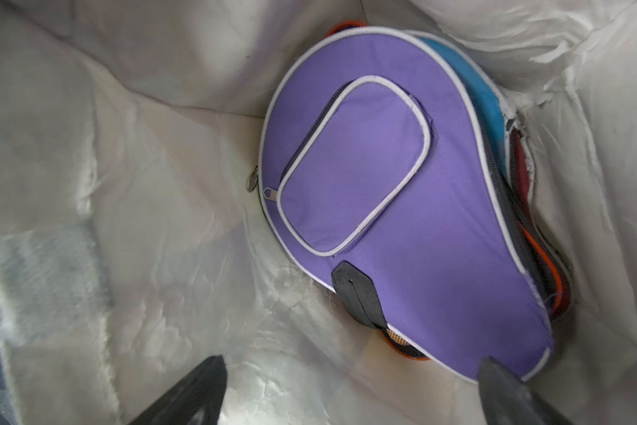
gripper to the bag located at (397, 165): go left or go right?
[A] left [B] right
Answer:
B
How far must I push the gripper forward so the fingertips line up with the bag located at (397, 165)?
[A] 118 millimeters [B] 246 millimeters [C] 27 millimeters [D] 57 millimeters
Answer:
A
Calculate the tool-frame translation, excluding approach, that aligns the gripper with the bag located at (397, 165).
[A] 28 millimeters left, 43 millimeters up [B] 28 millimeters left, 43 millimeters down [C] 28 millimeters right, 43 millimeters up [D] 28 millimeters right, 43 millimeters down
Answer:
C
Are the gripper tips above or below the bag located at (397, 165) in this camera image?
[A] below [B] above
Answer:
A
